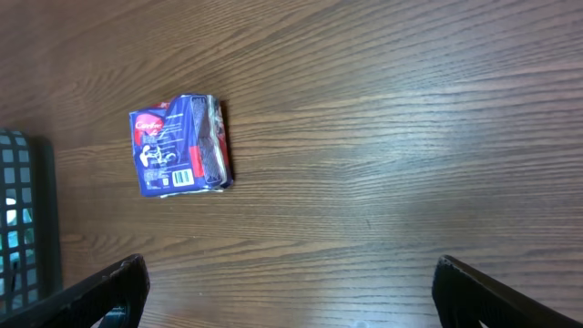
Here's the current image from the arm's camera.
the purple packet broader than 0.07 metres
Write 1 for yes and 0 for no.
1

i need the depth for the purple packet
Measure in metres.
0.37 metres.

